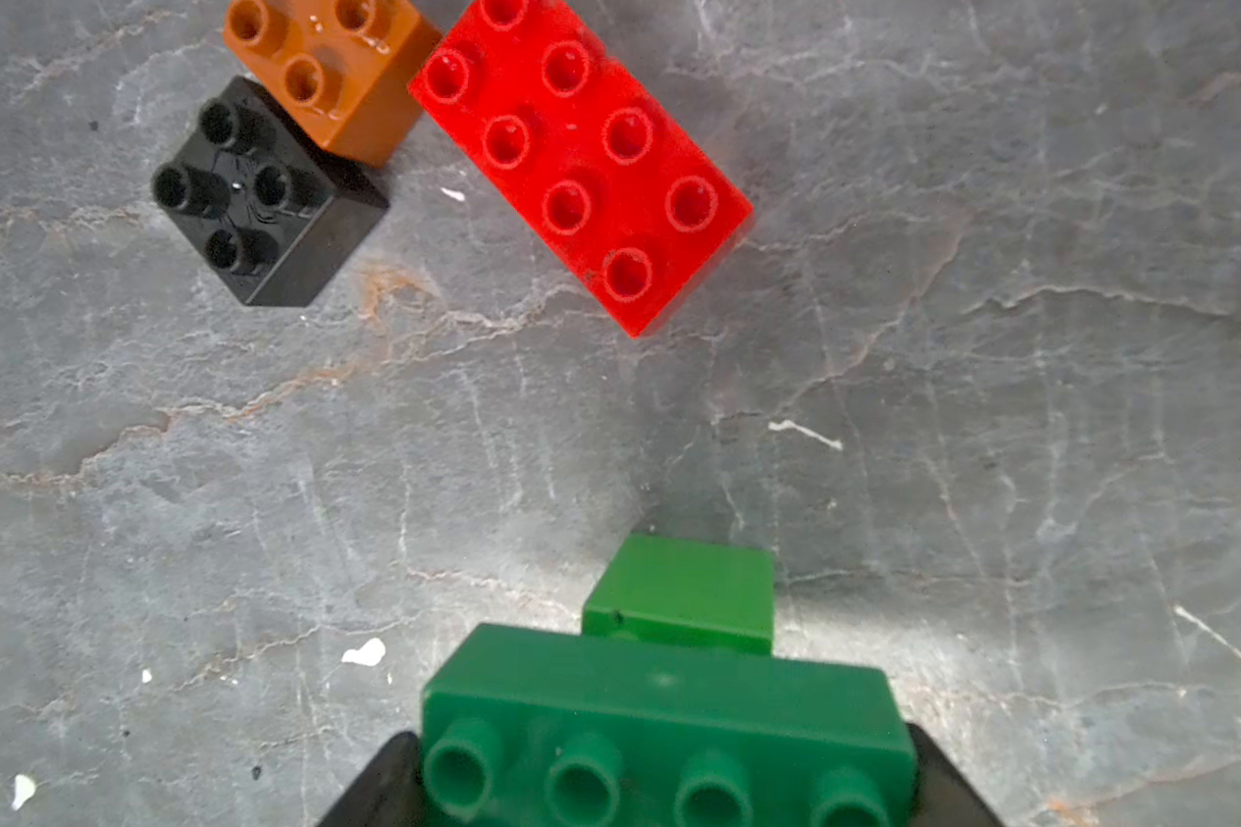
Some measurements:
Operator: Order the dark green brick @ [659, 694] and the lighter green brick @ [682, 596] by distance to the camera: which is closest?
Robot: The dark green brick is closest.
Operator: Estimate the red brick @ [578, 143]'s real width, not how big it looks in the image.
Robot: Something like 3.2 cm.
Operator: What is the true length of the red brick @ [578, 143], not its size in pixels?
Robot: 6.4 cm.
